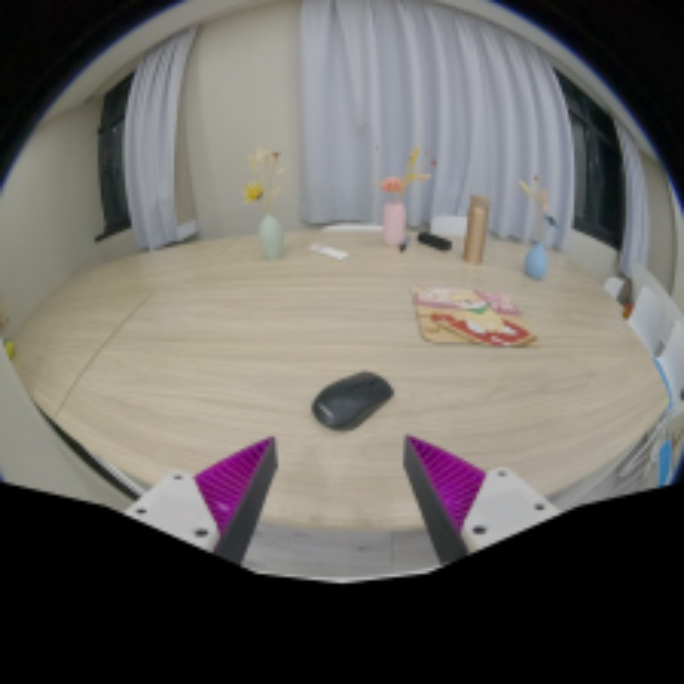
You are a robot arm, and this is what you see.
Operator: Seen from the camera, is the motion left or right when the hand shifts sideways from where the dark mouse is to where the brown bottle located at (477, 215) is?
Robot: Right
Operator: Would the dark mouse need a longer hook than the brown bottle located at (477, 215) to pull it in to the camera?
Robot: No
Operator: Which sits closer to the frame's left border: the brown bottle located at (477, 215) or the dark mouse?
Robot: The dark mouse
